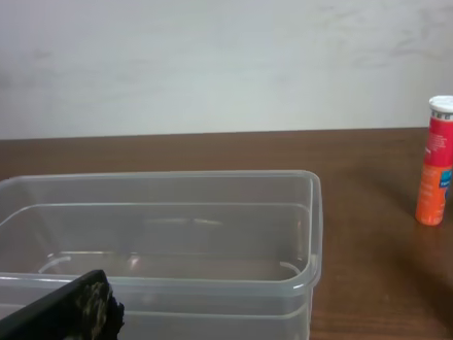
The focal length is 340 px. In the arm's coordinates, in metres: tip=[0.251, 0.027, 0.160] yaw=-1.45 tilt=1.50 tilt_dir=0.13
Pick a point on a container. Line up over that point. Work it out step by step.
Container: at (201, 239)
Where the gripper would land: below the image
Offset right in the image ≈ -0.085 m
Offset up in the image ≈ 0.197 m
Image right, in the arm's axes = (cos(yaw), sin(yaw)) = (cos(-1.45), sin(-1.45)) = (0.121, -0.993)
Image up, in the arm's axes = (-sin(yaw), cos(yaw)) = (0.993, 0.121)
Move = offset right * image right + offset up * image up = -0.085 * (0.121, -0.993) + 0.197 * (0.993, 0.121) = (0.185, 0.108) m
New position = tip + move = (0.251, 0.027) + (0.185, 0.108) = (0.436, 0.135) m
Length of the move = sqrt(0.185^2 + 0.108^2) = 0.214 m
Lined up to begin with (within 0.02 m)? 0.214 >= 0.02, so no
